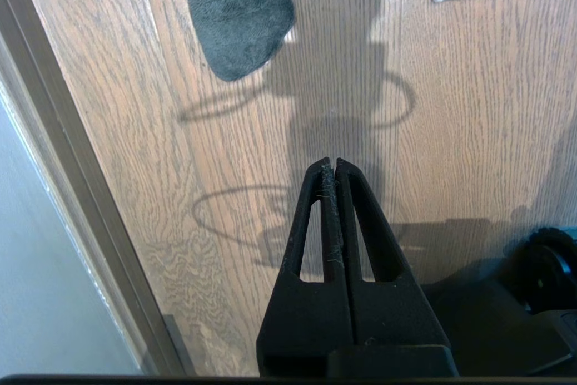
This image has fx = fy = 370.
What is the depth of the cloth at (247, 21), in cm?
36.3
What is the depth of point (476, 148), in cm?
44.2
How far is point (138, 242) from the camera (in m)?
0.51
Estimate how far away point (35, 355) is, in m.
0.36
